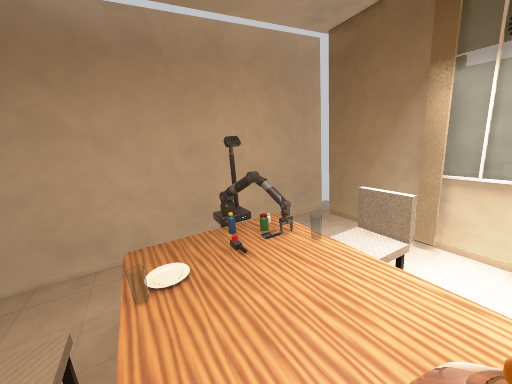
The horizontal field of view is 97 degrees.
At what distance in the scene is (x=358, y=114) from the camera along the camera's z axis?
3.540m

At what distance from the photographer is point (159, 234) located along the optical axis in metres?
3.290

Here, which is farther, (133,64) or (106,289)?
(133,64)

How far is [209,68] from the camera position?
3.237m

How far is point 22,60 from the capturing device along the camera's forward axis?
2345mm

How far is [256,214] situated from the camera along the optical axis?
4029 mm

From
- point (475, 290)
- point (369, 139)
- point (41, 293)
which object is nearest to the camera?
point (475, 290)

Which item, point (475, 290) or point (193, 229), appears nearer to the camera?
point (475, 290)

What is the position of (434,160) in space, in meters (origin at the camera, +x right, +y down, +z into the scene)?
(2.052, -0.362, 2.602)

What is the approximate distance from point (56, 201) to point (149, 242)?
1.177 m

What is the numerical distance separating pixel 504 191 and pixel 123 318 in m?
3.402

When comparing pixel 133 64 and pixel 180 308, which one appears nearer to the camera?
pixel 180 308

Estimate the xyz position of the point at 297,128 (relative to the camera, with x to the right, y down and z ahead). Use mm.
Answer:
(759, -1162, 4142)

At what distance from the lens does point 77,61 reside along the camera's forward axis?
8.366ft

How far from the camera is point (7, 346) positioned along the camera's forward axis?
191.9 cm

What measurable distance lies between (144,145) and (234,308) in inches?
104.17

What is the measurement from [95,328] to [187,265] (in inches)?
54.58

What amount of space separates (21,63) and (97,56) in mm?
697

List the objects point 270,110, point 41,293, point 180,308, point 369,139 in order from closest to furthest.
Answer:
point 180,308 → point 41,293 → point 369,139 → point 270,110

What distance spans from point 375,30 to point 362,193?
2.382 m

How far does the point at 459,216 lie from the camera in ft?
8.653

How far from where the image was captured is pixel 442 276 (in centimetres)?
235.7

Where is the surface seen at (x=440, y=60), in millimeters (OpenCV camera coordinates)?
(1950, -1390, 2394)
